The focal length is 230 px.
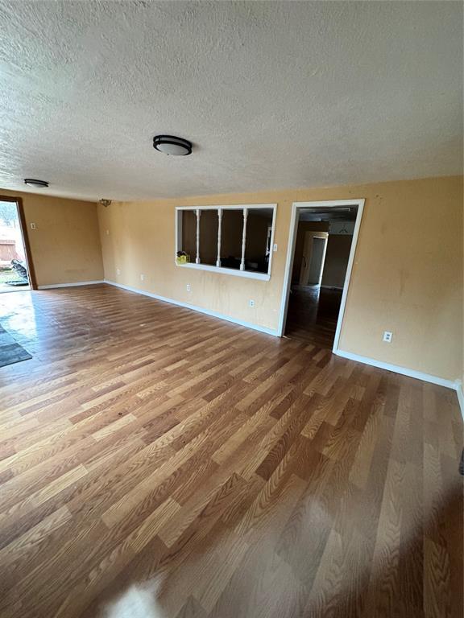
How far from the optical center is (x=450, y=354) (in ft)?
8.67

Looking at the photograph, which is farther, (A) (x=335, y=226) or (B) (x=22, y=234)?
(A) (x=335, y=226)

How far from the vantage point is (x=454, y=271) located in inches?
99.2

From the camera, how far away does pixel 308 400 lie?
2322 millimetres

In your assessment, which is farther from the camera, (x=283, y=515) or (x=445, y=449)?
(x=445, y=449)

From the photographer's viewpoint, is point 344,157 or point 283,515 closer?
point 283,515

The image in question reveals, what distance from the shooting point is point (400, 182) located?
267cm

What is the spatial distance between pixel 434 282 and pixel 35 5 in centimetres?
360

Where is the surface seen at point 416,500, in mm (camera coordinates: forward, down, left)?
(1455, 1198, -1152)

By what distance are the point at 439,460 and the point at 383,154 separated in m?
2.49

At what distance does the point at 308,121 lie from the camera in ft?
5.08

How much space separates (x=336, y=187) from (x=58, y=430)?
3.97 meters

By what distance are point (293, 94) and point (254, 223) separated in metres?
6.06

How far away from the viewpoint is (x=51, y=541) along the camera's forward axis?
114 cm

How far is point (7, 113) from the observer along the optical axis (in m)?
1.69

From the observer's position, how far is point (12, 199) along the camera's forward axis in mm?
5387

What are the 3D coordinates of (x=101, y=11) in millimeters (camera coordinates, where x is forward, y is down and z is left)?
(874, -1119, 492)

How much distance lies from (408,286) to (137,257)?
575 cm

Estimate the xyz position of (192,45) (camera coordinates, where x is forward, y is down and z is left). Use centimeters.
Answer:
(101, -114, 17)

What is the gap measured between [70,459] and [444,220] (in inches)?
158

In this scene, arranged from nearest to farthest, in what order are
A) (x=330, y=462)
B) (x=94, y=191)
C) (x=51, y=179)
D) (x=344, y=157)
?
(x=330, y=462), (x=344, y=157), (x=51, y=179), (x=94, y=191)

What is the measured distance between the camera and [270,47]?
999 millimetres

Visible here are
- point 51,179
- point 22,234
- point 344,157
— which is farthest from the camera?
point 22,234
